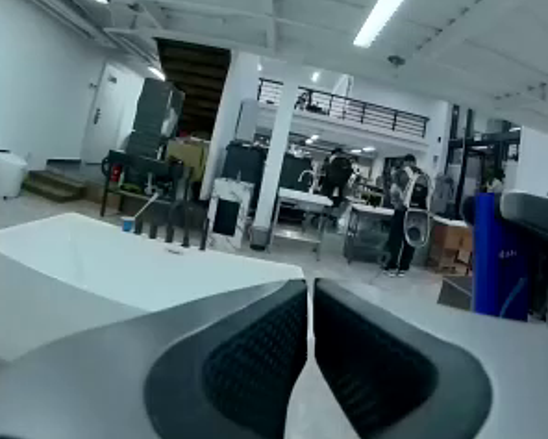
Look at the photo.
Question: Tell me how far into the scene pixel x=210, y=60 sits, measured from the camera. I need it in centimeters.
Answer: 402.6 centimeters

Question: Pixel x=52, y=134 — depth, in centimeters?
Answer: 392.9 centimeters

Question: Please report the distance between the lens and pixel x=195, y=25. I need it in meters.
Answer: 3.390 meters

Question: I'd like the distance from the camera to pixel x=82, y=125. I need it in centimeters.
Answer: 459.0 centimeters

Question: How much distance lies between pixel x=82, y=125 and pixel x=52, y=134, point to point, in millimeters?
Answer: 768 millimeters

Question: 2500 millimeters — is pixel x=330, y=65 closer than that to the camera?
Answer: nope

